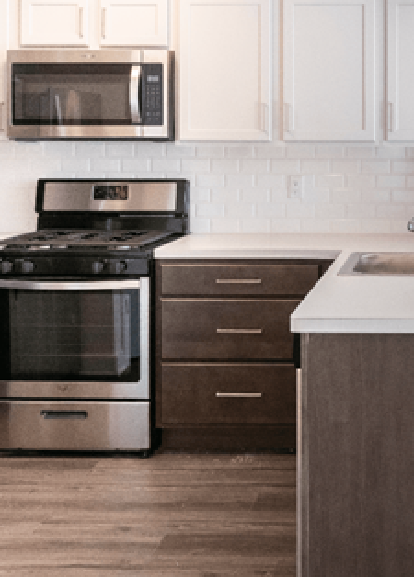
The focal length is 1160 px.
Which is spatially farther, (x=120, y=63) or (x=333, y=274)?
(x=120, y=63)

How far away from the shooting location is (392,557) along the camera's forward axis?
10.3 ft

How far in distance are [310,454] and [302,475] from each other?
71 millimetres

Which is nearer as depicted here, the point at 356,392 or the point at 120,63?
the point at 356,392

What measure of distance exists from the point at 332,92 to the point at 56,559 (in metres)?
2.67

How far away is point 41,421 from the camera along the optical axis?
5.13 m

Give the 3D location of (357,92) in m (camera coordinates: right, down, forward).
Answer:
(0.71, -0.92, 5.42)

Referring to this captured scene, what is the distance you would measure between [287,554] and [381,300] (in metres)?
0.94

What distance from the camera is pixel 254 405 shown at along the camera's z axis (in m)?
5.17

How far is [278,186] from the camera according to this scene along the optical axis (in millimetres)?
5814

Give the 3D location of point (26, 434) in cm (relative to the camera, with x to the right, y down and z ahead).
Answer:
(-79, 64, 514)

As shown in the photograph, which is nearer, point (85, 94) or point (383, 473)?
point (383, 473)

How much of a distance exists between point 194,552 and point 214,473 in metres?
1.03

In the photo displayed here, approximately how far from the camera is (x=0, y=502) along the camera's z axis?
4438 millimetres

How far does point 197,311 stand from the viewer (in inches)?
203

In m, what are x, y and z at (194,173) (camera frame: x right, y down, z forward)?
(-0.06, -0.58, 5.84)

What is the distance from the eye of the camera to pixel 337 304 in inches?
131

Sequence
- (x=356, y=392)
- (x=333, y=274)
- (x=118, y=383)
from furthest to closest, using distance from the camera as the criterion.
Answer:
(x=118, y=383) → (x=333, y=274) → (x=356, y=392)

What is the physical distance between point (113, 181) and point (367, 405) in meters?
3.00

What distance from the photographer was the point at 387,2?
5.37m

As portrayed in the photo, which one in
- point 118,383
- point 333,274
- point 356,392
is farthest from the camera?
point 118,383

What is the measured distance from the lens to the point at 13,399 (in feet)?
16.8

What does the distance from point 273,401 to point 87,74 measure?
1.76 m
